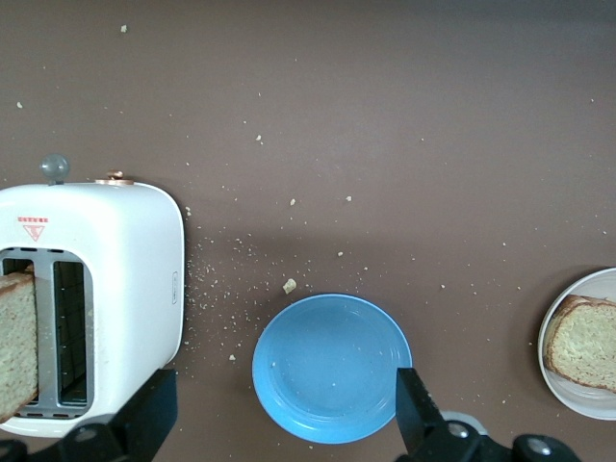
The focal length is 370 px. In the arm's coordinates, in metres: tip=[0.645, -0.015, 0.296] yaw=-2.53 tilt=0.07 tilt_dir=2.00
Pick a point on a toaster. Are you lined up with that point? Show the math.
Toaster: pixel (105, 280)
Where the gripper would land: (306, 248)
Error right in the image ≈ -0.161 m
Error up in the image ≈ 0.007 m (measured parallel to the ground, though from here the point appears below the landing spot)
Image right, in the arm's axes = (cos(yaw), sin(yaw)) = (cos(-2.53), sin(-2.53)) = (-0.819, -0.574)
Image up, in the arm's axes = (-sin(yaw), cos(yaw)) = (0.574, -0.819)
Move = error right × image right + error up × image up = -0.161 × (-0.819, -0.574) + 0.007 × (0.574, -0.819) = (0.136, 0.087) m
Target = tip + move = (0.645, -0.015) + (0.136, 0.087) = (0.781, 0.072) m
Distance to move = √(0.136² + 0.087²) = 0.161 m
Lined up (within 0.02 m)? 0.161 ≥ 0.02, so no
